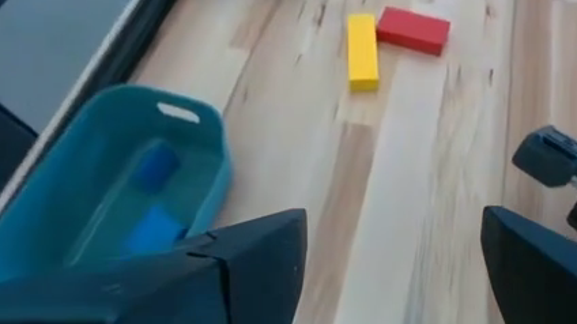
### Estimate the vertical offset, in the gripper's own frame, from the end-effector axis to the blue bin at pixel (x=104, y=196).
down by 8.5 cm

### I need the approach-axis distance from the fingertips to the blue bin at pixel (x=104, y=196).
approximately 19.3 cm

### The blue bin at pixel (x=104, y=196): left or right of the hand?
left

